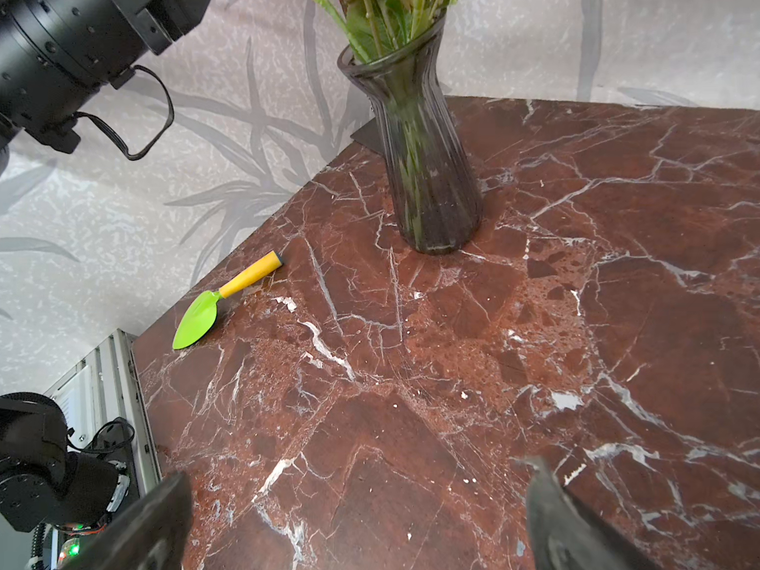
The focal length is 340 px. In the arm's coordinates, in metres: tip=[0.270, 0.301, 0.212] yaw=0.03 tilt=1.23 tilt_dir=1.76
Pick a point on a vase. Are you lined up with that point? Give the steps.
Vase: at (438, 204)
Where the gripper would land if lowered straight down: (477, 566)
Gap right in the image: about 0.036 m (as if seen from straight overhead; perspective puts the point's pixel left of the landing spot)
Gap up in the image: about 0.284 m
Image right, in the arm's axes = (cos(yaw), sin(yaw)) = (cos(0.03), sin(0.03)) = (1.000, 0.030)
Image up, in the arm's axes = (-sin(yaw), cos(yaw)) = (-0.030, 1.000)
Move = gap right * image right + gap up * image up = 0.036 * (1.000, 0.030) + 0.284 * (-0.030, 1.000) = (0.027, 0.285) m
Goal = tip + move = (0.270, 0.301) + (0.027, 0.285) = (0.297, 0.586) m
Length of the move = sqrt(0.027^2 + 0.285^2) = 0.286 m
Lined up (within 0.02 m)? 0.286 >= 0.02, so no
